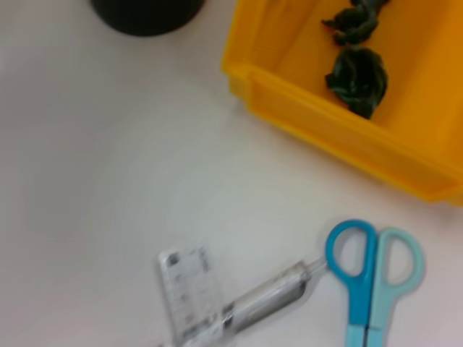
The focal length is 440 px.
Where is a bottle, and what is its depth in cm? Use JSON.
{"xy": [132, 17], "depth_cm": 26.1}
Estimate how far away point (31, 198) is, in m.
0.253
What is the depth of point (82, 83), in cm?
27.5
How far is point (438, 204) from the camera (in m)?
0.253
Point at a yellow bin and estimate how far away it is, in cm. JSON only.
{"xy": [280, 54], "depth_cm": 25.8}
